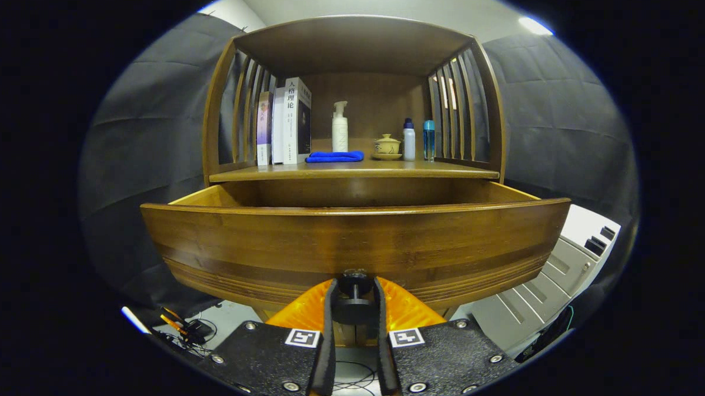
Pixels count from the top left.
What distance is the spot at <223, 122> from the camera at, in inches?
Approx. 28.1 in.
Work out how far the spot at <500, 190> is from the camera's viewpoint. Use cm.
Approx. 25.3 cm.
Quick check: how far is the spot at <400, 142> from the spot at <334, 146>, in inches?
Approx. 7.2 in.
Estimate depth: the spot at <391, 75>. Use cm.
Approx. 53.5 cm.
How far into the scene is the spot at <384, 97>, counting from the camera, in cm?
Approx. 56.4 cm.
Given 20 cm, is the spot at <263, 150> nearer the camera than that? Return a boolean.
False
